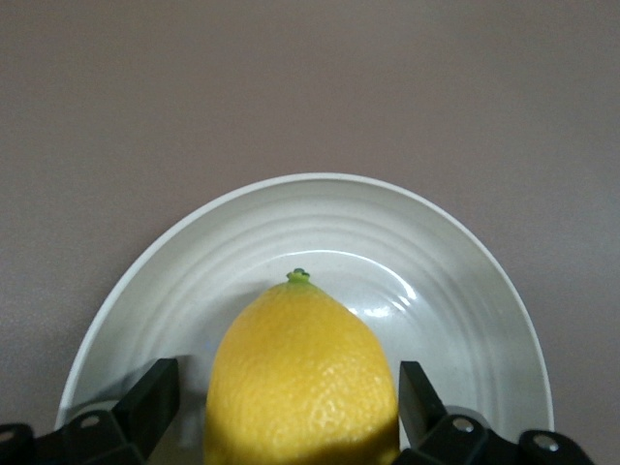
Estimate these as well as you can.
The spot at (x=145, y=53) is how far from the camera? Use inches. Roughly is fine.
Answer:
Somewhere near 7 in.
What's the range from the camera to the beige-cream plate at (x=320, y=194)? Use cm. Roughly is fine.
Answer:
16 cm.
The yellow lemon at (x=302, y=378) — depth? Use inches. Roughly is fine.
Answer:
4 in, roughly.
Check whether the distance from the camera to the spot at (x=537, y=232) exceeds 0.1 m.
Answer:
yes
